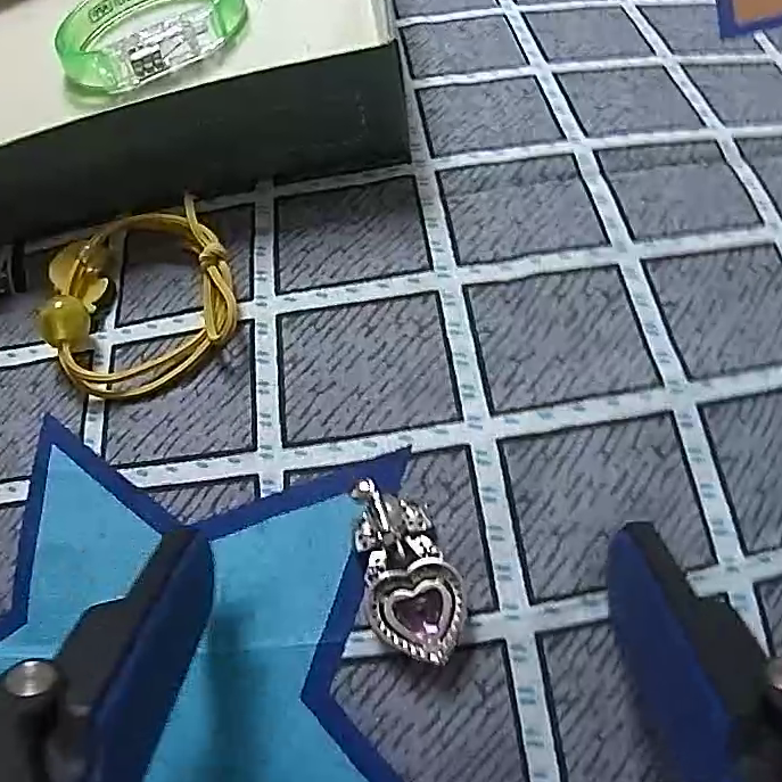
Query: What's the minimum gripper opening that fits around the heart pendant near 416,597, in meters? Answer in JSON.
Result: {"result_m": 0.016}
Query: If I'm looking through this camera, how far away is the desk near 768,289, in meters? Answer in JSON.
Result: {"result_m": 0.151}
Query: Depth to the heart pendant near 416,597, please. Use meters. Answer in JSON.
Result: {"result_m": 0.121}
